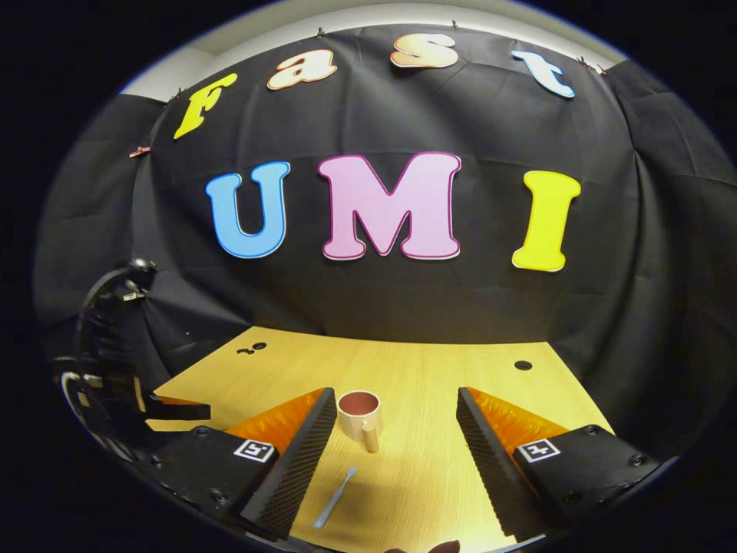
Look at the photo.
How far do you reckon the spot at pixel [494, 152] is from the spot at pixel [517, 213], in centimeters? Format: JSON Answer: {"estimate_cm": 17.6}
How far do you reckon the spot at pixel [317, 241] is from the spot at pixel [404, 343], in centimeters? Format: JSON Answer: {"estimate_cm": 43.7}
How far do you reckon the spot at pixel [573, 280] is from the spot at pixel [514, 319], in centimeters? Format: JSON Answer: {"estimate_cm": 23.1}
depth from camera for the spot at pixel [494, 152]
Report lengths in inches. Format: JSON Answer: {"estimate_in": 16.9}
